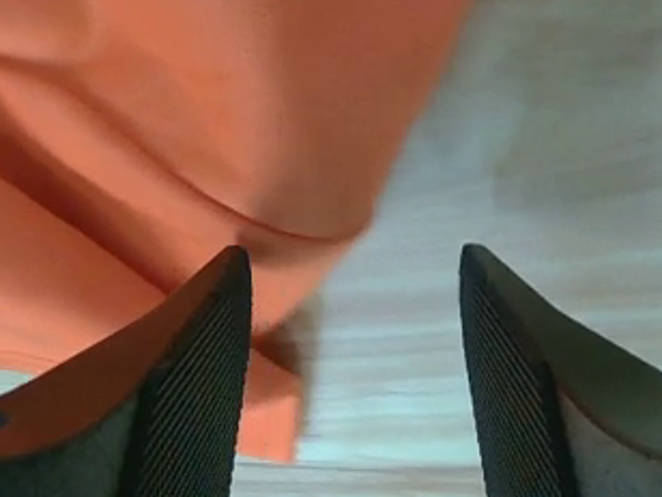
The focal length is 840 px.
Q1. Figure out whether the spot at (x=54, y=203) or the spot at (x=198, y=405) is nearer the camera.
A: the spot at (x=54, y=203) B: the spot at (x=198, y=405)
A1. B

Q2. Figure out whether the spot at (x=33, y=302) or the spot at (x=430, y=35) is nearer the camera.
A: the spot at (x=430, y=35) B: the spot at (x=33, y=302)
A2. A

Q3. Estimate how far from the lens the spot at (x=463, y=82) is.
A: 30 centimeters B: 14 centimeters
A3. B

